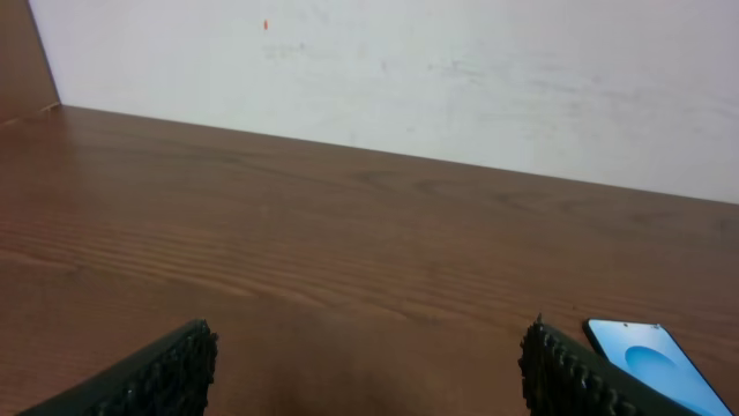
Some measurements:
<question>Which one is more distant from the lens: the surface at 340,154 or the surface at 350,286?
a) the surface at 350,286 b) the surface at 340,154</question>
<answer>b</answer>
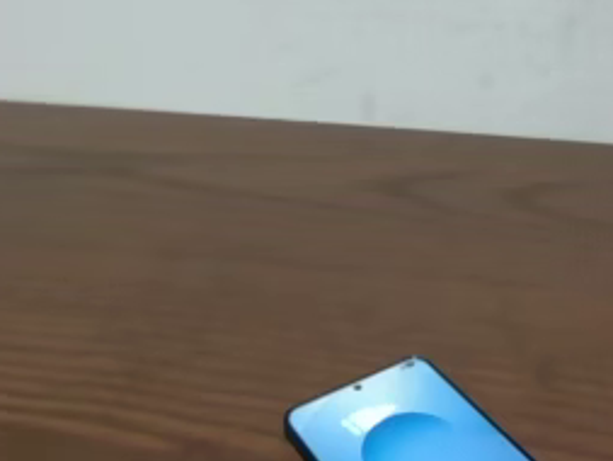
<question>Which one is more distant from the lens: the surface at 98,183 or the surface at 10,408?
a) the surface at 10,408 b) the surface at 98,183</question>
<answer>b</answer>
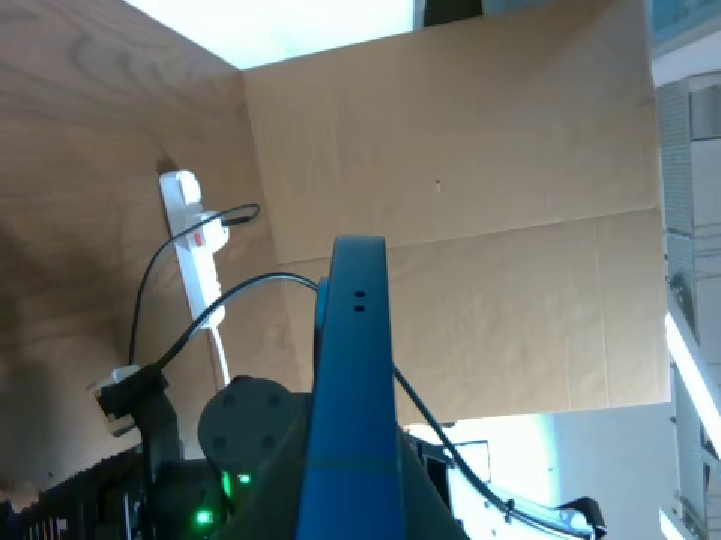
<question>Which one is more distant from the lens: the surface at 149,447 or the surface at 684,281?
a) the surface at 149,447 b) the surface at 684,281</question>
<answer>b</answer>
